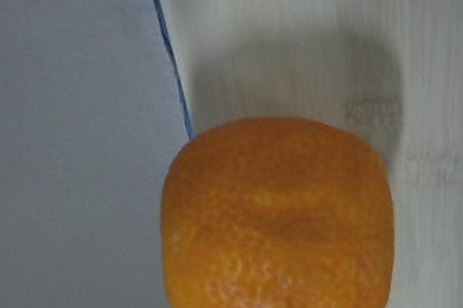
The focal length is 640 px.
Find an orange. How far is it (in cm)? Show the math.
Location: (277, 221)
Edge pixels: (162, 234), (392, 234)
Span in the image = 392 - 162 = 230 px
Physical span: about 6.6 cm
Distance = focal length * physical span / span in the image = 640 * 6.6 / 230 = 18.4 cm
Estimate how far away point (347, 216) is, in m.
0.17
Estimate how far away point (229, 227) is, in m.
0.17
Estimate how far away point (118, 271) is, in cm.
28.6
